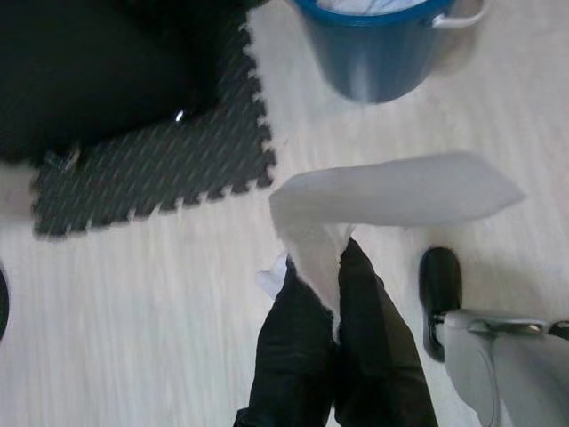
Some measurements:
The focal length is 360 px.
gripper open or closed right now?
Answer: Closed, pinching something white
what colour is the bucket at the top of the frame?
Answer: The bucket is blue.
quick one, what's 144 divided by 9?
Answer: 144 divided by 9 is 16.
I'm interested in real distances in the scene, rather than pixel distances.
Straight-line distance, pixel (207, 48) to pixel (94, 302)? Reply in plain English.
Answer: Taking depth into account, pixel (207, 48) and pixel (94, 302) are 0.586 m apart.
Estimate the real-world distance between the black foam mat located at (150, 168) and pixel (518, 294). Reply in plain English.
Answer: The 3D distance between the black foam mat located at (150, 168) and pixel (518, 294) comes to 0.729 m.
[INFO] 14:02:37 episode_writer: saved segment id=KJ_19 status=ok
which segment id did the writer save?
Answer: KJ_19
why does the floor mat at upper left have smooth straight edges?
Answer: It doesn't, its visible edges are jagged with interlocking teeth.
What is the direct line distance between pixel (270, 34) and pixel (389, 108)? Reply in plain English.
Answer: The direct distance between pixel (270, 34) and pixel (389, 108) works out to 0.296 m.
